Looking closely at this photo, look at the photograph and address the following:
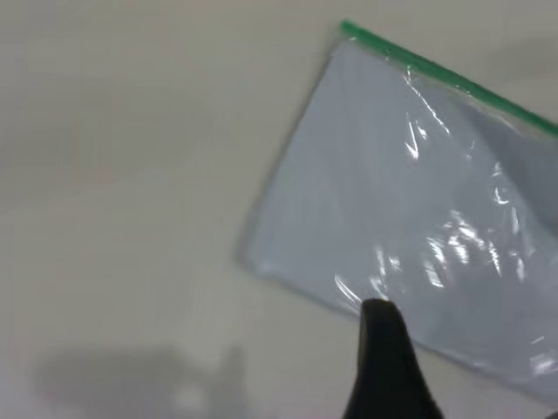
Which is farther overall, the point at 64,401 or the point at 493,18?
the point at 493,18

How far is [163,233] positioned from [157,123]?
0.299ft

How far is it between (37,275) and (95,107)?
0.445 feet

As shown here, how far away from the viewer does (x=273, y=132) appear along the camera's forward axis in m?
0.451

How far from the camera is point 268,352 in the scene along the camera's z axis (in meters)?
0.405

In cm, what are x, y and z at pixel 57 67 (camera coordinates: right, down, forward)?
(-17.8, -11.6, 42.3)

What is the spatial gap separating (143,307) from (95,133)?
14.1 centimetres

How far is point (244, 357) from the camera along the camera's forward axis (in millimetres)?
400

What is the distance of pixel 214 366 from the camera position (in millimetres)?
393

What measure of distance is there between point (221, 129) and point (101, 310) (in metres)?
0.170

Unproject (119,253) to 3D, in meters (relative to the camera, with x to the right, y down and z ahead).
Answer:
(-0.124, 0.028, 0.400)

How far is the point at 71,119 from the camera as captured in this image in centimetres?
41.6

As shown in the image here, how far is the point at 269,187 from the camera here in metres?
0.427

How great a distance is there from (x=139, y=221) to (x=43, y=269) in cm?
7.5

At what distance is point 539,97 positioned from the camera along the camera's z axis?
497 millimetres

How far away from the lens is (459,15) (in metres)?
0.502

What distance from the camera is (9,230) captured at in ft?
1.269

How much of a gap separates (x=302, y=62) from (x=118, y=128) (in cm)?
16.8

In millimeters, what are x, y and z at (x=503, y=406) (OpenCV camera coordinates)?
(170, 148, 419)
